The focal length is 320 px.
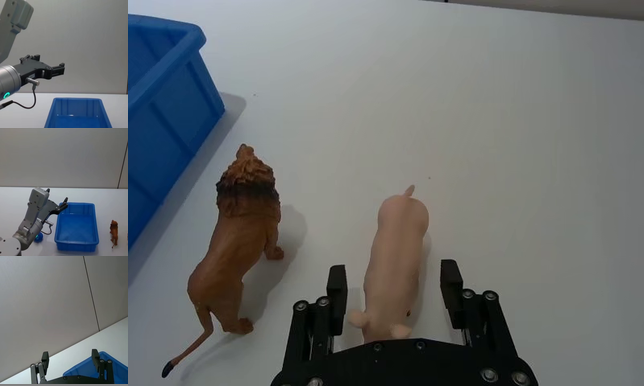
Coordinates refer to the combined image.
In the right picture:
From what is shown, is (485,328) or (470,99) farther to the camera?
(470,99)

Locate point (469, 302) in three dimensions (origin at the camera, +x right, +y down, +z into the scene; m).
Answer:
(0.039, 0.051, 0.146)

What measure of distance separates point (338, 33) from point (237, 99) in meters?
0.144

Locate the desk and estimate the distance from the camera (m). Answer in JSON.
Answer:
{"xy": [531, 120], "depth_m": 0.290}

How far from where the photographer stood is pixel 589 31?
37.5cm

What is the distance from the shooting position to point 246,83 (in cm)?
30.9

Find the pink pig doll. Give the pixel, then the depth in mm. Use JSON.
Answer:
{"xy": [395, 250], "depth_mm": 170}

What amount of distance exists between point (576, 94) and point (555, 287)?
0.211 meters

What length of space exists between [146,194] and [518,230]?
25.9 centimetres

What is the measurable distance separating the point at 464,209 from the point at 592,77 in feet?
0.748

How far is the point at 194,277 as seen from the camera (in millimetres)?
150

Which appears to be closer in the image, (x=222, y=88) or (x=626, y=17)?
(x=222, y=88)

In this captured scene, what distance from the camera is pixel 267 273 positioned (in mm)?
203

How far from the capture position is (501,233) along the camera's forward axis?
0.729 ft

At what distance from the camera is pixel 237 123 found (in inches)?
10.98

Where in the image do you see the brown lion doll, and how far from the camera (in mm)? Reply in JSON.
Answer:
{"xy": [242, 233], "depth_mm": 162}

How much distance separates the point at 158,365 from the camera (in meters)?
0.172

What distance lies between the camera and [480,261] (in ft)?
0.688

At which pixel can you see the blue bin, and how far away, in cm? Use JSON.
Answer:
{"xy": [160, 105], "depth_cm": 21.0}

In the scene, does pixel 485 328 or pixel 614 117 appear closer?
pixel 485 328

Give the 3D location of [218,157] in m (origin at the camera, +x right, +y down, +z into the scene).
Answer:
(-0.135, -0.029, 0.257)
